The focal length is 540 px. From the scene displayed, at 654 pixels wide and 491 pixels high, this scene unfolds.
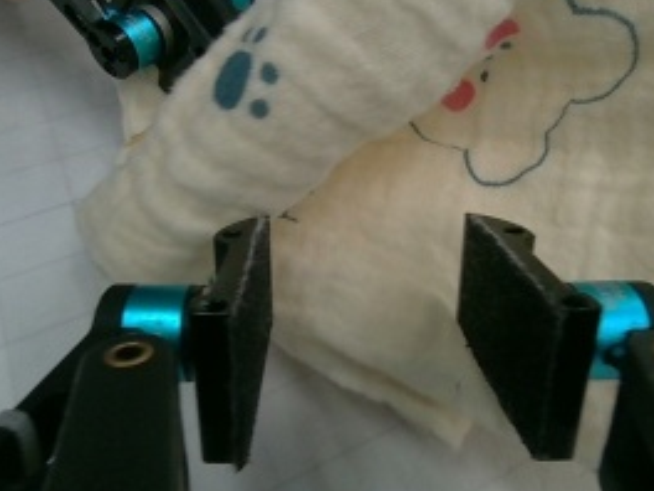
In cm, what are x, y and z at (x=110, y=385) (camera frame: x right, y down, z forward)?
(-2.5, 1.6, 6.2)

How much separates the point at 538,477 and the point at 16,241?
148 millimetres

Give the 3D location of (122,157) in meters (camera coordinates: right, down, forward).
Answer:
(-0.064, -0.028, 0.167)

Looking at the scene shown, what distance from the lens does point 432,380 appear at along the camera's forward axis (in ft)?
0.409

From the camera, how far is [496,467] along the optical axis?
12.1 centimetres

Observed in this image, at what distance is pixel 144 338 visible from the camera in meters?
0.071

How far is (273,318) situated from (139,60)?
0.273ft

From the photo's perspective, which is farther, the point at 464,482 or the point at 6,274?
the point at 6,274

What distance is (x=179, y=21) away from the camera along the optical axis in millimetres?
154

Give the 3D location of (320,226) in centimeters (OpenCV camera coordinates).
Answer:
(-0.2, -0.5, 14.5)

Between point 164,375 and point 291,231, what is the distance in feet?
0.269

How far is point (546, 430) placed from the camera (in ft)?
0.243

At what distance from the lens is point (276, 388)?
12.9 centimetres

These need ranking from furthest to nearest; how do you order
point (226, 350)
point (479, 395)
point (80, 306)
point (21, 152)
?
point (21, 152), point (80, 306), point (479, 395), point (226, 350)

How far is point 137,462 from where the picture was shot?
5.1cm

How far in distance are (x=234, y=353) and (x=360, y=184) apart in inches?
3.27

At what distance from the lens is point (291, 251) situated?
0.137 m

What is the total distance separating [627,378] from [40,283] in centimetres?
13.6

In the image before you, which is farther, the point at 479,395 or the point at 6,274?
the point at 6,274

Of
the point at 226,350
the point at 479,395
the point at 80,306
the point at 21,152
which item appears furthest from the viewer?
the point at 21,152

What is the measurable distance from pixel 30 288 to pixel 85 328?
0.068 ft

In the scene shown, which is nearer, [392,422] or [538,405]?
[538,405]

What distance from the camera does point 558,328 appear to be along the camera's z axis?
0.070 meters
